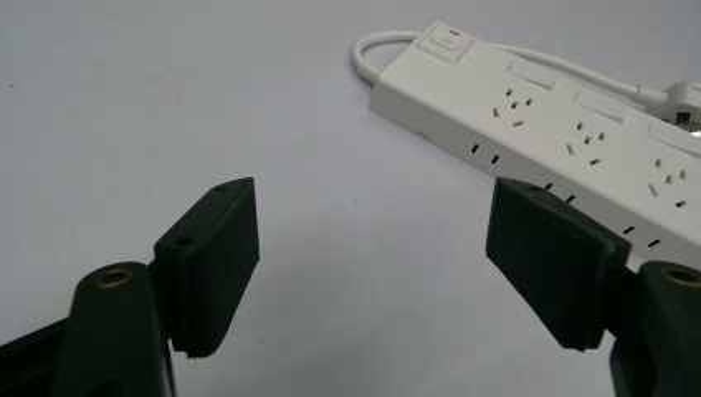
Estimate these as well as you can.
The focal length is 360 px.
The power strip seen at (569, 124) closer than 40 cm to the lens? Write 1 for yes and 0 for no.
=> 1
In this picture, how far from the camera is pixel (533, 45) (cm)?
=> Around 29.4 cm.
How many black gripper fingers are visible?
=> Two
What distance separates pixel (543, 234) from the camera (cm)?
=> Roughly 8.4 cm from the viewpoint.
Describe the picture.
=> A white power strip with its cord and plug lies on a plain pale surface, with two black gripper fingers in the foreground.
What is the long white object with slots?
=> A power strip
